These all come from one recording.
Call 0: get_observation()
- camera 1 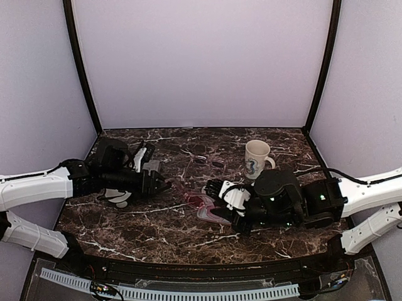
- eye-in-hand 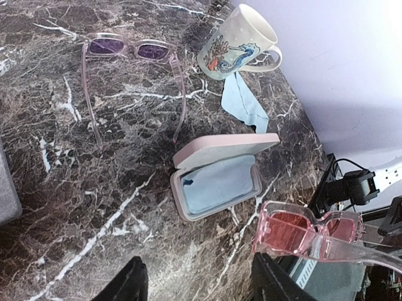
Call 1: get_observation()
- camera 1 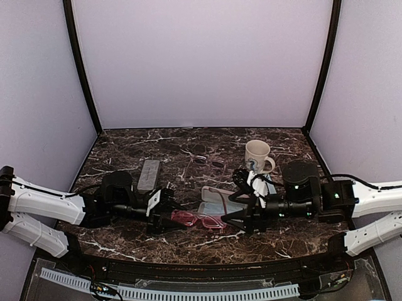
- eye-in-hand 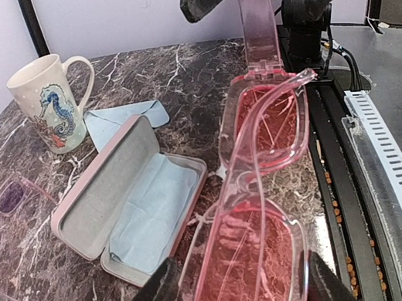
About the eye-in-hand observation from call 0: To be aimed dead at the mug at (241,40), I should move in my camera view up.
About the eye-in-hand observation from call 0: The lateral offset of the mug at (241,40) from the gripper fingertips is 70 millimetres right.
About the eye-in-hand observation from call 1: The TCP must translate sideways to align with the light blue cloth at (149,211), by 97 millimetres left.
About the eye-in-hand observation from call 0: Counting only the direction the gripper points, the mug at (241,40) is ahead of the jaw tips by 295 millimetres.
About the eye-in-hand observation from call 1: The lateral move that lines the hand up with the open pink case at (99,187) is 134 millimetres left.
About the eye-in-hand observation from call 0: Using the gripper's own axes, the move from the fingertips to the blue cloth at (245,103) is 98 millimetres right, 2 millimetres up and 374 millimetres forward.
